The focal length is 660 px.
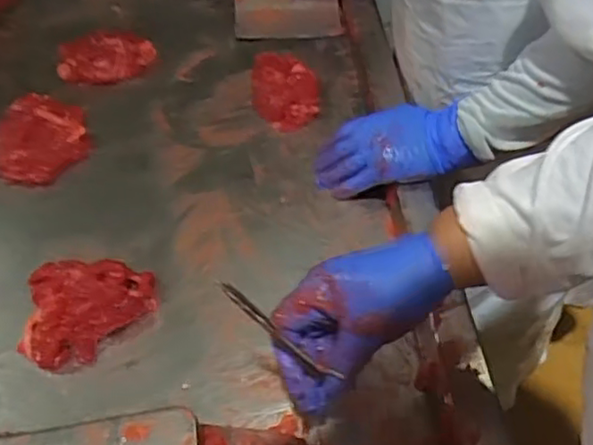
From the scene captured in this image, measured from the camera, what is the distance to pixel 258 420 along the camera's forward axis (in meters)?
0.559

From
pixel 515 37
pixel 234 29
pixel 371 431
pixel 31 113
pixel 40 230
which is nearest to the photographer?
pixel 371 431

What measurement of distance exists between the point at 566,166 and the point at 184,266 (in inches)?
15.12

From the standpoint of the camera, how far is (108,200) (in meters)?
0.723

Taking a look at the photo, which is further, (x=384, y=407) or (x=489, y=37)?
(x=489, y=37)

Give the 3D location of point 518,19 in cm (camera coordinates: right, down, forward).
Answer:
(20.8, -19.0, 60.2)

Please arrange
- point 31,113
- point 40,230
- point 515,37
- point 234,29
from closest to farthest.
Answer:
1. point 515,37
2. point 40,230
3. point 31,113
4. point 234,29

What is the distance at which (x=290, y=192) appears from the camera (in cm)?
71.8

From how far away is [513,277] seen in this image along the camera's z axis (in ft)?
1.464

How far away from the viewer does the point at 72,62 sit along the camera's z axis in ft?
2.794

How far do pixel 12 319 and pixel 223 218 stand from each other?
8.63 inches

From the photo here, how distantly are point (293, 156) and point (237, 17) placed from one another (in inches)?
10.33

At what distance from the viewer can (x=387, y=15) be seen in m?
1.459

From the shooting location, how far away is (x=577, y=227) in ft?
1.389

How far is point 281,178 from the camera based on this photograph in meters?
0.729

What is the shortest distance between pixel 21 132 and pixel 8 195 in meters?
0.078

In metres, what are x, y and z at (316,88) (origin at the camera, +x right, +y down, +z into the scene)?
(0.024, -0.160, 0.789)

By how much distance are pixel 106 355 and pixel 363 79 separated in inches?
16.90

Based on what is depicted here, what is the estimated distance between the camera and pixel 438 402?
0.555 metres

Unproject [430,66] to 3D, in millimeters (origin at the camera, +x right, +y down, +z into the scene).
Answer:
(144, -167, 697)

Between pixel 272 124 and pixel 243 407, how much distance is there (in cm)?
34.2

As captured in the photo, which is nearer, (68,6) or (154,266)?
(154,266)

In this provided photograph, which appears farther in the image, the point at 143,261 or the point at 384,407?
the point at 143,261
